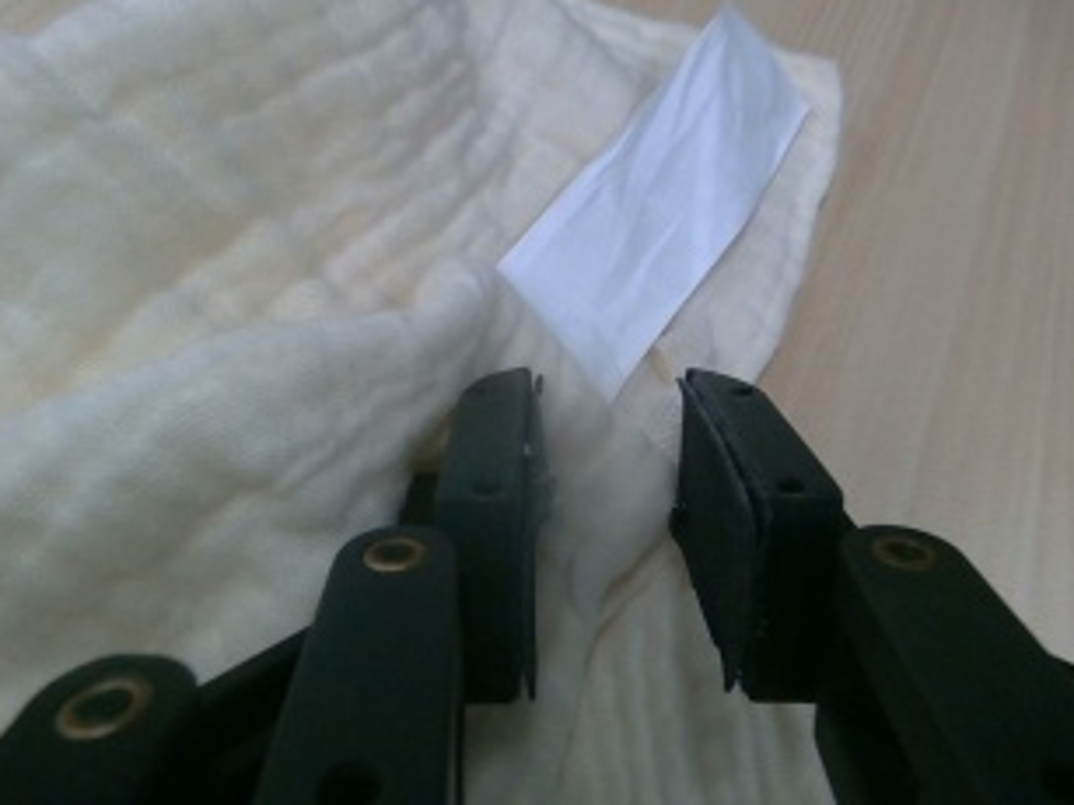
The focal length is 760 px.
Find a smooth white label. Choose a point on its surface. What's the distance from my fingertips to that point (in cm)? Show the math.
Where the fingertips would meet: at (600, 436), depth ~ 11.4 cm
Smooth white label: at (659, 194), depth ~ 14.3 cm
Ahead = object depth - fingertip depth = 14.3 - 11.4 = 2.9 cm
Right of the fingertips ~ 1.4 cm
Down from the fingertips ~ -4.3 cm
Distance = sqrt(ahead**2 + right**2 + down**2) = sqrt(2.9**2 + 1.4**2 + (-4.3)**2) = 5.4 cm
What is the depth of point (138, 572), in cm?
8.3
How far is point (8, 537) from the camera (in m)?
0.078
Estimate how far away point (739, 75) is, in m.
0.165
